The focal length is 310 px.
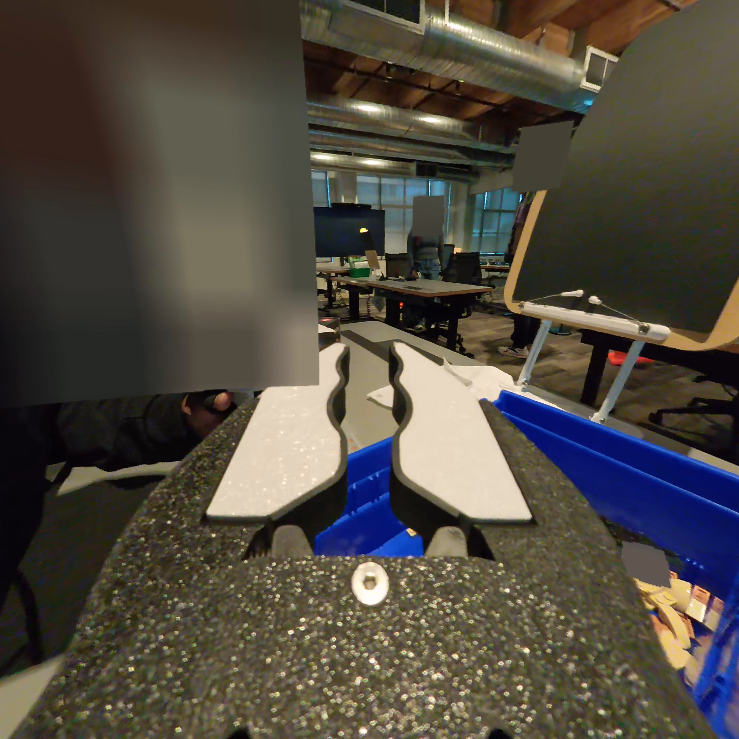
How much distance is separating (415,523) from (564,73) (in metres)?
4.81

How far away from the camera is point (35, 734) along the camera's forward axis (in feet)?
0.13

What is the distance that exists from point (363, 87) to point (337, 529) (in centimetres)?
618.3

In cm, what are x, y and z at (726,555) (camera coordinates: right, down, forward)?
(25.8, 13.4, 22.4)

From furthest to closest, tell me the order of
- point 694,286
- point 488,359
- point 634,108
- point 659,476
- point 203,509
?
point 488,359 > point 634,108 > point 694,286 > point 659,476 > point 203,509

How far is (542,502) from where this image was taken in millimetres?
66

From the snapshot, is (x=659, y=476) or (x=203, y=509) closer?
(x=203, y=509)

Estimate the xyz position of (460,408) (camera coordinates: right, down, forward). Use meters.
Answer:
(0.027, 0.012, 0.091)

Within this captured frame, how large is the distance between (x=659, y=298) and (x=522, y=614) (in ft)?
1.56

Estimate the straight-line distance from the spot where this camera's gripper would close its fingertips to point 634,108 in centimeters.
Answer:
60.0

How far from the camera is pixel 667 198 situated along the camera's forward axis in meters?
0.38

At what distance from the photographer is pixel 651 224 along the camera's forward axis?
15.32 inches

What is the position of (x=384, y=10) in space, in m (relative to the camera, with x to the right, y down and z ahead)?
(0.107, -2.580, 2.228)

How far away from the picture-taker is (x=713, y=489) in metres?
0.23

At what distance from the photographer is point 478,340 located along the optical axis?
3.76 m

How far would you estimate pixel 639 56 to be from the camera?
18.11 inches

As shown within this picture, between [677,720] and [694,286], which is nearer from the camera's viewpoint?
[677,720]

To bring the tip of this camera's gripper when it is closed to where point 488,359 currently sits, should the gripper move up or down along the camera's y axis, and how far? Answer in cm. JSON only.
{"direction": "up", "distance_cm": 8.8}

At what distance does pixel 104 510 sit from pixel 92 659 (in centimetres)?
39.4

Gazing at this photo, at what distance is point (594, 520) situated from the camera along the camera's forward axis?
64mm

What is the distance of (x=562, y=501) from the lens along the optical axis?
67 mm

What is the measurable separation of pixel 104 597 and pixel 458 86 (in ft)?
19.55

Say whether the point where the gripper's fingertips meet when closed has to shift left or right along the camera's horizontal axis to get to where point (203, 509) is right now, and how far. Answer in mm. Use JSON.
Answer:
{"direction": "left", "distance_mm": 34}

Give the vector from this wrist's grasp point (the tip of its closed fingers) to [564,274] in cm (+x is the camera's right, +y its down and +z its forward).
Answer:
(30.6, -14.0, 34.3)

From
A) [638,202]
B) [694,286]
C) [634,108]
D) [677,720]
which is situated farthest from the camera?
[634,108]

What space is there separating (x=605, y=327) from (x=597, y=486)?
22.6cm

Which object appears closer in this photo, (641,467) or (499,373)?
(641,467)
